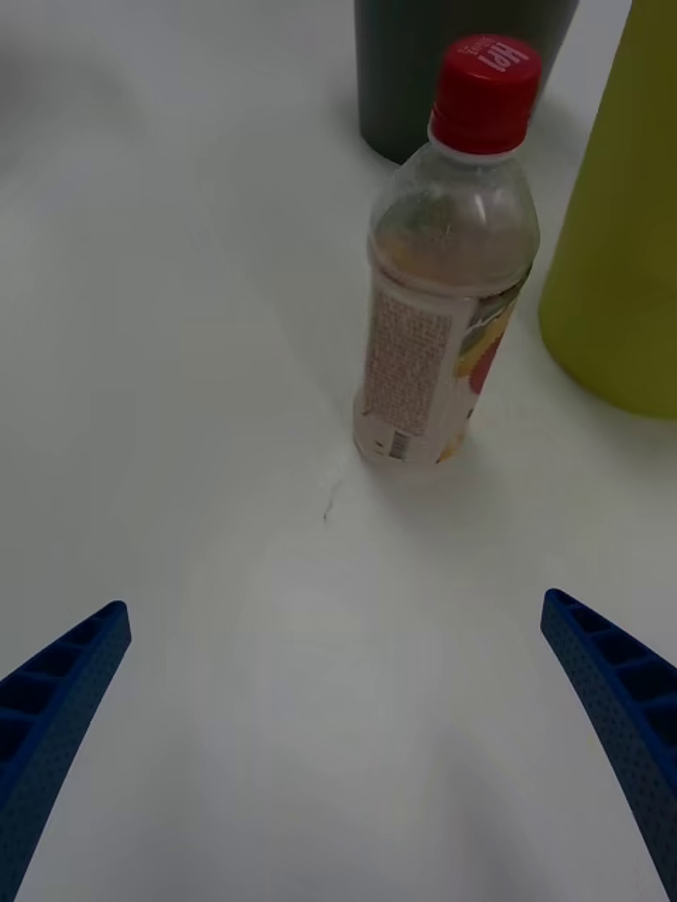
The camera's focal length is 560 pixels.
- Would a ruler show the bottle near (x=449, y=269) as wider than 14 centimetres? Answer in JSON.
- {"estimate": false}
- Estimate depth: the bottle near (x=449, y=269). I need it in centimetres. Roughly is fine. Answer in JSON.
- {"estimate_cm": 20}
